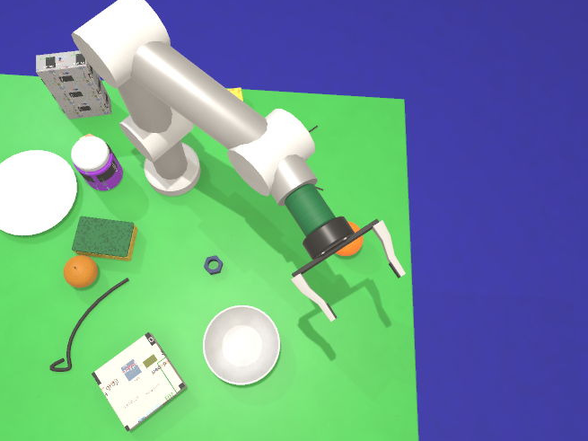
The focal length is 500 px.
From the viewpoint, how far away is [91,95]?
99.2cm

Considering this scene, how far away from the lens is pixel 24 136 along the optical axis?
3.409 feet

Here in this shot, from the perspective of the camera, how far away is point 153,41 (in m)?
0.633

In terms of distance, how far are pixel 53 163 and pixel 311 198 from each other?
624 mm

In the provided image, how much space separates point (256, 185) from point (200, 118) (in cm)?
12.2

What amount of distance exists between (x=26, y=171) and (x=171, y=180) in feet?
0.998

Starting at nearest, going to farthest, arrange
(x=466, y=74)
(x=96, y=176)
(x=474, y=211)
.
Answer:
(x=96, y=176)
(x=474, y=211)
(x=466, y=74)

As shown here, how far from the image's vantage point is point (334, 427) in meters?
0.910

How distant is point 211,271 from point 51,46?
1592 mm

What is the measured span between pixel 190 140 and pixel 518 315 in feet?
4.477

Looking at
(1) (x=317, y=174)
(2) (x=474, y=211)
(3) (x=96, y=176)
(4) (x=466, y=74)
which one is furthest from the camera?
(4) (x=466, y=74)

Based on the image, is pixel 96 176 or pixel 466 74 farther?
pixel 466 74

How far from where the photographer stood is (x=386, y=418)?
3.025ft

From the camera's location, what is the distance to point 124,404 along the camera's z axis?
86.2cm

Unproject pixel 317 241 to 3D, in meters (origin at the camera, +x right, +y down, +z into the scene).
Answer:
(0.030, 0.026, 0.652)

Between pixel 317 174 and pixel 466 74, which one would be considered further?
pixel 466 74

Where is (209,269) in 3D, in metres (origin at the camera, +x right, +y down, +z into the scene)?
(-0.162, 0.094, 0.964)

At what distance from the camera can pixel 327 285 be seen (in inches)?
38.94

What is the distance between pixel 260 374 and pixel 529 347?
4.146 ft

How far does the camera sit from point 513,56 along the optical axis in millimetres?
2179

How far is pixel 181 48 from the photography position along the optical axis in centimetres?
207.6

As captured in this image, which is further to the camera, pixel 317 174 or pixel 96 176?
pixel 317 174

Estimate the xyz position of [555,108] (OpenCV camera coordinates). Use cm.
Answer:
(107.0, -46.1, 211.1)
